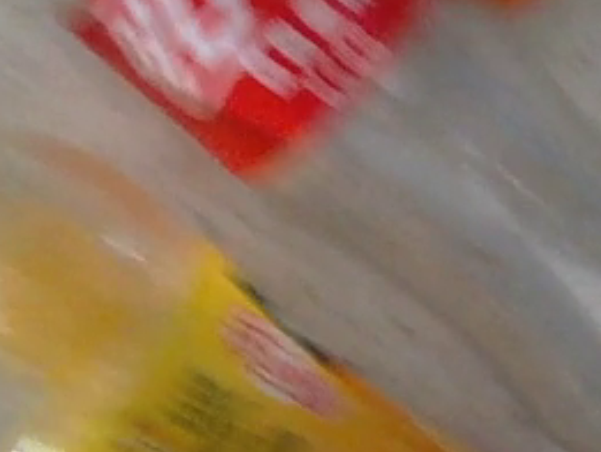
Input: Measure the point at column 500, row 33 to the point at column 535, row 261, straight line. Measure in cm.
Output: approx. 4.4 cm
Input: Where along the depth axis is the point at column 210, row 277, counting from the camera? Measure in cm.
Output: approx. 16.1 cm
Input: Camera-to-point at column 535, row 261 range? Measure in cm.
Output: approx. 17.5 cm
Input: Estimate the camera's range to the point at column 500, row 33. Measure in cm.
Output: approx. 17.2 cm
